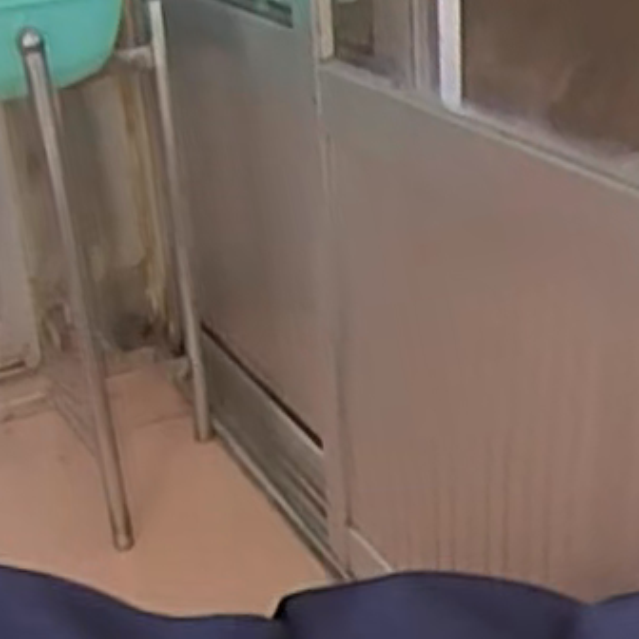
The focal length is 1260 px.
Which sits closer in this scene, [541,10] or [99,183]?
[541,10]

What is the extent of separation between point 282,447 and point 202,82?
1.596 ft

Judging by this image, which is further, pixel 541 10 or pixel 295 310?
pixel 295 310

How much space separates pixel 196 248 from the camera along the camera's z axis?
1851mm

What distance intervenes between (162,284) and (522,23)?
110.2 cm

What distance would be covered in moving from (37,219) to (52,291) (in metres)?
0.120

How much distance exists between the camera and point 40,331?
76.59 inches

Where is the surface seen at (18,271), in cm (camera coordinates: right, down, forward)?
(-47.9, -7.8, 198.5)

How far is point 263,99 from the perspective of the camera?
1.562 meters

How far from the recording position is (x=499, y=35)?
92.4cm

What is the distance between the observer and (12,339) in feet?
6.344

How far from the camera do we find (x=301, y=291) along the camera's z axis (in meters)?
1.763

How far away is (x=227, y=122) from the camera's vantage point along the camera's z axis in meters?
1.640

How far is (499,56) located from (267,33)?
1.869 feet

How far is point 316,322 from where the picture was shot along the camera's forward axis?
1.779 meters

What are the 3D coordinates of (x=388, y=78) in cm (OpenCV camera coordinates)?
(5.7, -20.0, 106.8)

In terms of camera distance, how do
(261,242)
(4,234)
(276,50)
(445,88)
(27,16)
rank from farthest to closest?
(4,234) > (261,242) > (276,50) > (27,16) > (445,88)

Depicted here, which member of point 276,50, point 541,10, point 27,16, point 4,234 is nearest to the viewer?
point 541,10

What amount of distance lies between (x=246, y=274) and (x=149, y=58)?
375mm

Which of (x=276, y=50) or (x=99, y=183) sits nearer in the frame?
(x=276, y=50)

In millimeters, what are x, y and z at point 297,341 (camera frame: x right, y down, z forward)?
(-32, 32, 1825)

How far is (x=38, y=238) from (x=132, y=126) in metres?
0.290

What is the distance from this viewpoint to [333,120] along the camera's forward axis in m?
1.192
